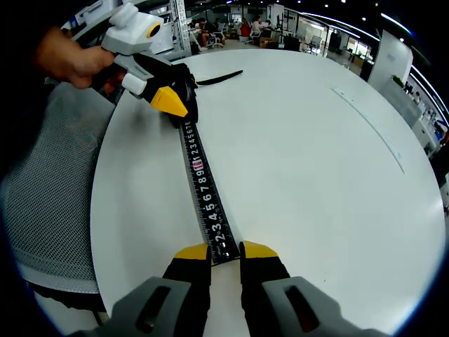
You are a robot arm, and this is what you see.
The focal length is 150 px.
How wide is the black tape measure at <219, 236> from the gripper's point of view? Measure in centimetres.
About 2.4 centimetres.
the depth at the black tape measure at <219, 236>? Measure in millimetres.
Roughly 116 millimetres from the viewpoint.
